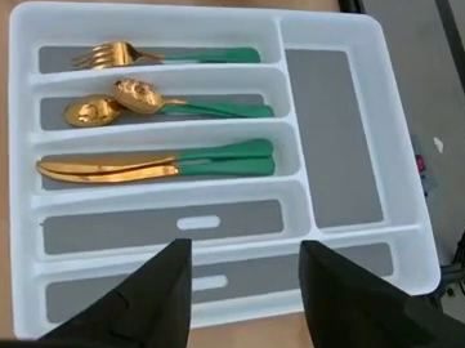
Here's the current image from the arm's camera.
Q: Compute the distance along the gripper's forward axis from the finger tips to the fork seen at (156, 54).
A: 35.8 cm.
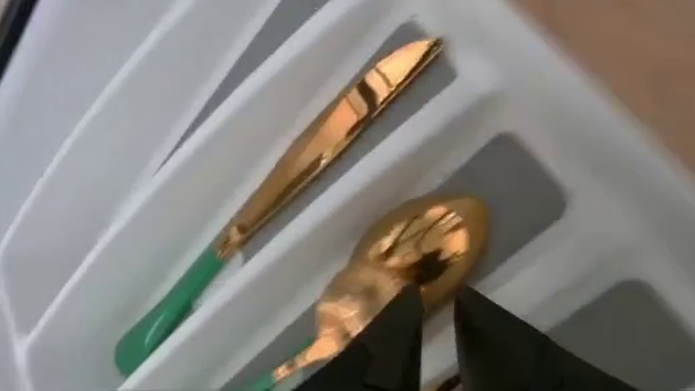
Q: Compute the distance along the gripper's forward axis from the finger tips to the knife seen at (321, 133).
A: 7.1 cm.
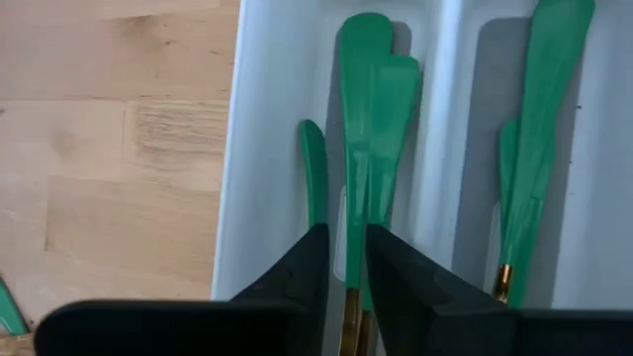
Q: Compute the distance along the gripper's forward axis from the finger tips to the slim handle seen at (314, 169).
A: 2.1 cm.
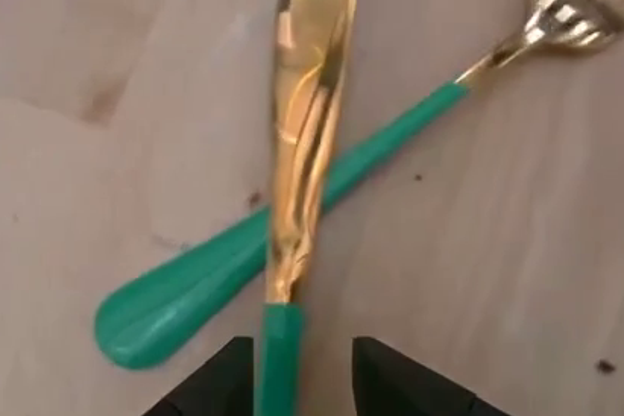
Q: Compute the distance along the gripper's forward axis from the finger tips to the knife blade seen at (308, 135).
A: 2.9 cm.
